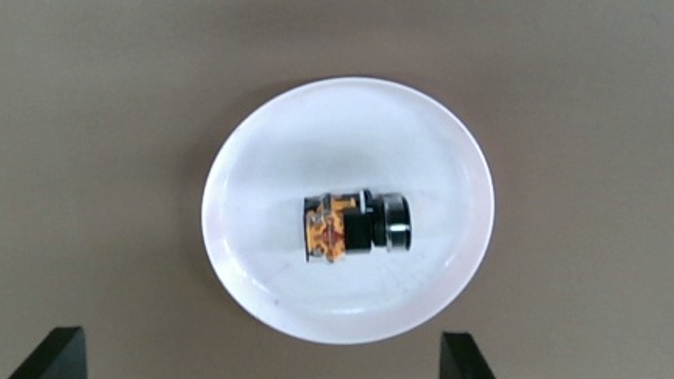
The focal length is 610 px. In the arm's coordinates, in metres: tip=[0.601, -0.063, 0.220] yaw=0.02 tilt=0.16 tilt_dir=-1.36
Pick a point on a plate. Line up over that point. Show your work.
Plate: pixel (273, 156)
Spot straight below the gripper: (275, 126)
Gap right in the image ≈ -0.001 m
Gap up in the image ≈ -0.020 m
Image right, in the arm's axes = (cos(yaw), sin(yaw)) = (cos(0.02), sin(0.02)) = (1.000, 0.020)
Image up, in the arm's axes = (-sin(yaw), cos(yaw)) = (-0.020, 1.000)
Move = gap right × image right + gap up × image up = -0.001 × (1.000, 0.020) + (-0.020) × (-0.020, 1.000) = (-0.001, -0.020) m
New position = tip + move = (0.601, -0.063) + (-0.001, -0.020) = (0.600, -0.083) m
Length of the move = √((-0.001)² + (-0.020)²) = 0.02002 m
Lined up to begin with (within 0.02 m)? 0.02002 ≥ 0.02, so no
